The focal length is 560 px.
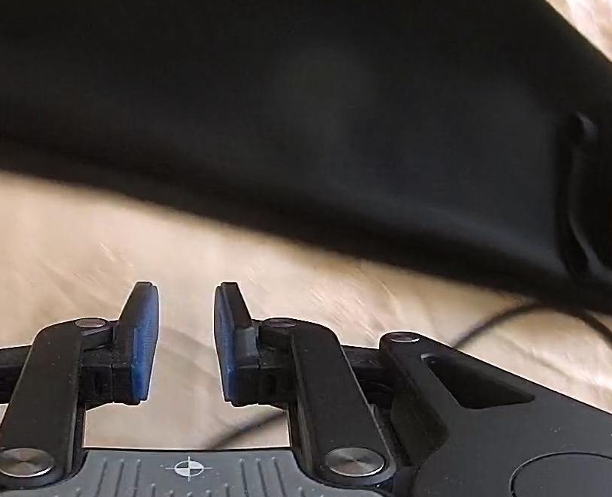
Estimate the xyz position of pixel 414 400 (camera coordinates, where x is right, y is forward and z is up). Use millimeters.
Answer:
(18, 84, -24)

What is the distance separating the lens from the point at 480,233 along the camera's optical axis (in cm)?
22.0

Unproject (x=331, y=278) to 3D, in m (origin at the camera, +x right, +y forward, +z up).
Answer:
(0.009, 0.204, -0.011)

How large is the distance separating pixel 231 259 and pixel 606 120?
0.207 meters

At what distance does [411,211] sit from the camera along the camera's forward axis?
0.694 ft

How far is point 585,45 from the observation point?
0.862 ft

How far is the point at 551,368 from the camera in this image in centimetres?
23.0

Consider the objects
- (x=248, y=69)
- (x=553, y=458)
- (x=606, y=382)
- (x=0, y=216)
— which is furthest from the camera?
(x=606, y=382)

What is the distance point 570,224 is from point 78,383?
0.750 ft

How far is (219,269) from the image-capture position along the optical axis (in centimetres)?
19.0

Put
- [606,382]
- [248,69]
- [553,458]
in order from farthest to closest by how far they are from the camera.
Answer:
[606,382] → [248,69] → [553,458]

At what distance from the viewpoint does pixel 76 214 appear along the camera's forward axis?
17.7 centimetres

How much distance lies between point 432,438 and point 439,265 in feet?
0.492

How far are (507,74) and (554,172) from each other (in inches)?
1.98

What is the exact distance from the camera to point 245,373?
0.100 meters

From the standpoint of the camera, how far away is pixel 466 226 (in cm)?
21.9

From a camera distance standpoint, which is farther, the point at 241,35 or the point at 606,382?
the point at 606,382

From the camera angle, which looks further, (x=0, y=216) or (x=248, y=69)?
(x=248, y=69)

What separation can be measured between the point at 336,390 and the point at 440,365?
22 mm

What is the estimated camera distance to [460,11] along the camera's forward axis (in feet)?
0.777

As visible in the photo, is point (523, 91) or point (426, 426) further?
point (523, 91)

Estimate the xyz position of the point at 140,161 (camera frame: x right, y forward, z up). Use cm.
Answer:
(-5.7, 18.3, 3.0)

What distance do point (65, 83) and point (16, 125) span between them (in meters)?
0.024
